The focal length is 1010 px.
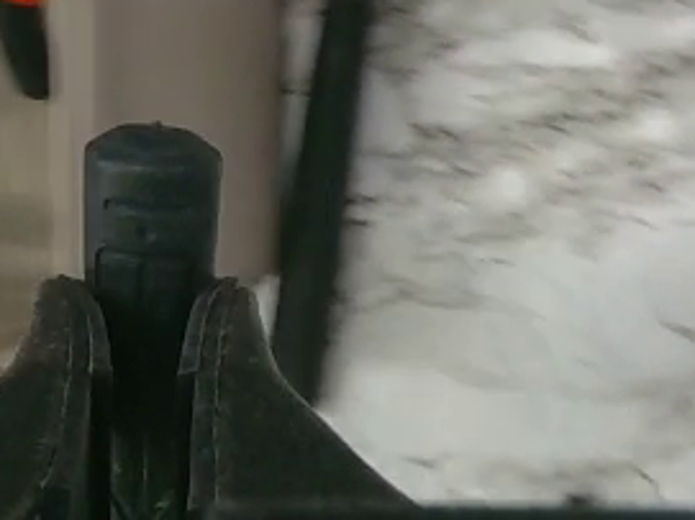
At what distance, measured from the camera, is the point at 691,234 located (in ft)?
0.860

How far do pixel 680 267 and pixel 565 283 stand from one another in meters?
0.029

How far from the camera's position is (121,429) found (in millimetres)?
132

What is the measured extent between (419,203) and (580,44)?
0.206 feet

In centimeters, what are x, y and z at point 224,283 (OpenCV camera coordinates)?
(-1.7, 0.3, 13.9)

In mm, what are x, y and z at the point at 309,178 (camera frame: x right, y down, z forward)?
(-12, -24, 298)

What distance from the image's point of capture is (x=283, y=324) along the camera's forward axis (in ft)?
1.003

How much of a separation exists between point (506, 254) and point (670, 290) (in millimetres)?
43

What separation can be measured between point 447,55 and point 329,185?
0.050 metres

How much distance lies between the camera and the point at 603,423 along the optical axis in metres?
0.278

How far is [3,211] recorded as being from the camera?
376 mm

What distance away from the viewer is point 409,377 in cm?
30.4

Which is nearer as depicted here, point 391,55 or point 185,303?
point 185,303

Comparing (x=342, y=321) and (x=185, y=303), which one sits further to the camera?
(x=342, y=321)

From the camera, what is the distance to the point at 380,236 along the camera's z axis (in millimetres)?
304

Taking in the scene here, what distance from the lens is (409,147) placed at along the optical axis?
0.972 ft

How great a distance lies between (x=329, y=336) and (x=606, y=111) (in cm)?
10.4

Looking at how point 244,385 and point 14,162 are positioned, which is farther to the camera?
point 14,162

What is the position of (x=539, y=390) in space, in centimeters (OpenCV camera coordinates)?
(5.1, 3.5, 28.5)

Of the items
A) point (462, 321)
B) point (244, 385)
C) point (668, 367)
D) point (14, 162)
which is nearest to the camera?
point (244, 385)

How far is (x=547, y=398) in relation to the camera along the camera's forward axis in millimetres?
284

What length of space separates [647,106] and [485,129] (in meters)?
0.043

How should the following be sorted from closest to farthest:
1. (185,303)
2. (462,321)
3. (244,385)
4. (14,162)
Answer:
(244,385) < (185,303) < (462,321) < (14,162)
